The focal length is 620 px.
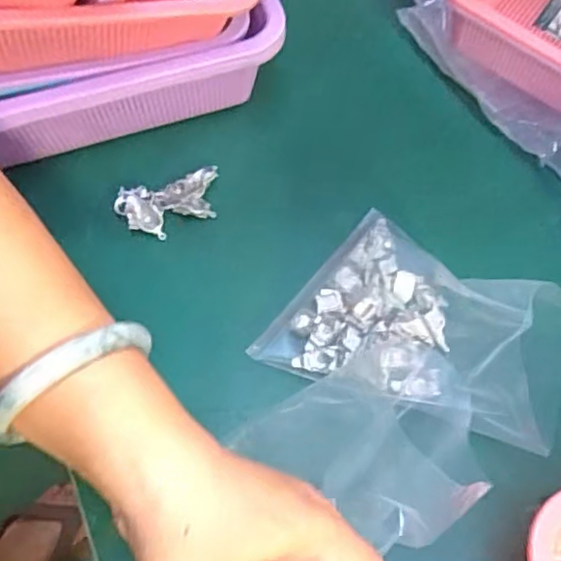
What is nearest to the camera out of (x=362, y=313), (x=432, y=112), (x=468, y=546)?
(x=468, y=546)

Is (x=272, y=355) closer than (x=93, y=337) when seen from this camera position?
No

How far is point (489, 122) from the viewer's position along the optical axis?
0.509 m

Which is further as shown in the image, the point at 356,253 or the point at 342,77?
the point at 342,77

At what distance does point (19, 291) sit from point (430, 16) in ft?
1.467

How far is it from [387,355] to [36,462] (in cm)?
89.3

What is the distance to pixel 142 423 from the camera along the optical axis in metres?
0.244

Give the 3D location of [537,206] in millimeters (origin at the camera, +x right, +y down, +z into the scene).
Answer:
(209, -60, 485)

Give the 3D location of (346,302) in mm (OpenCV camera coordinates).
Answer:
(47, 15, 443)

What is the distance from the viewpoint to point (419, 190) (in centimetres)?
50.6

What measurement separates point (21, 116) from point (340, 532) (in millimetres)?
336

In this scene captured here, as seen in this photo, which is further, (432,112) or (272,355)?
(432,112)

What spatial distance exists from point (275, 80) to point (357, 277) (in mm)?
267

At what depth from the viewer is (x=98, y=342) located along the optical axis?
0.251 m

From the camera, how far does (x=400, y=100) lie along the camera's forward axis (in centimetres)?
54.8

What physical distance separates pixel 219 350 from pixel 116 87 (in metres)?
0.195

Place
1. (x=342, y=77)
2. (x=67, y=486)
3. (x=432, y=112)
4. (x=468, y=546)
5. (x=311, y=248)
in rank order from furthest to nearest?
(x=67, y=486) → (x=342, y=77) → (x=432, y=112) → (x=311, y=248) → (x=468, y=546)

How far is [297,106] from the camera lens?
1.938ft

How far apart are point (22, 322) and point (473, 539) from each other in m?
0.283

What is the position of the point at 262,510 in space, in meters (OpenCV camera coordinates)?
(-0.006, 0.084, 0.239)

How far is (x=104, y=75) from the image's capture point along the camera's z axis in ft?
1.440

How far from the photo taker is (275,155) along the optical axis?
0.559 metres

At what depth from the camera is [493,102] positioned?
1.684 feet
